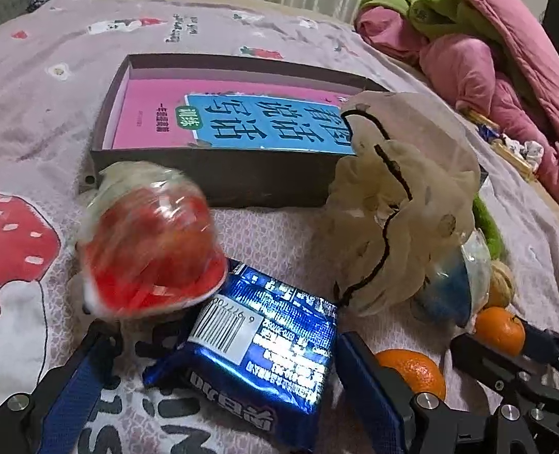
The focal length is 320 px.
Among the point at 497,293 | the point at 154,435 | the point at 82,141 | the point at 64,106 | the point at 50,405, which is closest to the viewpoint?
the point at 50,405

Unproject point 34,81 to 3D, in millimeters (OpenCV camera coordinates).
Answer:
(-242, -159, 232)

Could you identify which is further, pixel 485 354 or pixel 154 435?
pixel 485 354

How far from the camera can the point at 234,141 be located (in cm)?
22.3

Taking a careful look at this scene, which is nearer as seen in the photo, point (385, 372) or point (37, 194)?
point (385, 372)

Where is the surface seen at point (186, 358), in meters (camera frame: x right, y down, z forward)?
(-0.028, 0.041, 0.091)

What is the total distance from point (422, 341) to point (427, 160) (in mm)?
90

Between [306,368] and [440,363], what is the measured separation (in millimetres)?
88

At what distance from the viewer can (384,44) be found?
34.54 inches

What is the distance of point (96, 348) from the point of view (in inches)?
3.38

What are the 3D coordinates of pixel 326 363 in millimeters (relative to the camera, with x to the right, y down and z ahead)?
(17, 46, 102)

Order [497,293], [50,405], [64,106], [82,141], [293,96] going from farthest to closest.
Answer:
[293,96] → [64,106] → [82,141] → [497,293] → [50,405]

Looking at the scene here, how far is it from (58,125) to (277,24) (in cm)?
65.7

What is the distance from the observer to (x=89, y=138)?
0.197 metres

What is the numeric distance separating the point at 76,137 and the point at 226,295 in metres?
0.182

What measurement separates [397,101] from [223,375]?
129 millimetres

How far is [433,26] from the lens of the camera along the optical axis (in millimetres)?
758

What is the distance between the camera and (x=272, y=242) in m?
0.163

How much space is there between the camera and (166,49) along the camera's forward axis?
1.274 ft

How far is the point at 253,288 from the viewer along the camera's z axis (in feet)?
0.378

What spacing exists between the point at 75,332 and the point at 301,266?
10.8 cm

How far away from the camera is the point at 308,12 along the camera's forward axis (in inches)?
51.44

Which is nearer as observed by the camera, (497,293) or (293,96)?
(497,293)
